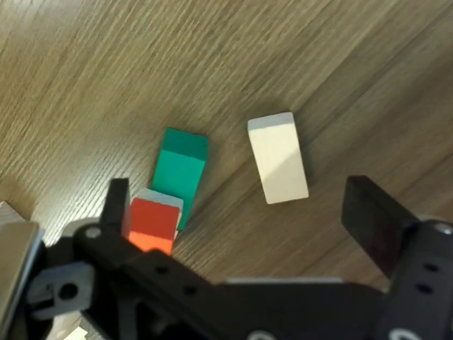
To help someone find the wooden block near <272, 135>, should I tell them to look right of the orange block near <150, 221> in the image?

yes

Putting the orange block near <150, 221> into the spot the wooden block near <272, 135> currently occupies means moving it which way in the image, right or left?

right

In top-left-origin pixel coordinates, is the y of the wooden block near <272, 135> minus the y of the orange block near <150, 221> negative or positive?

negative

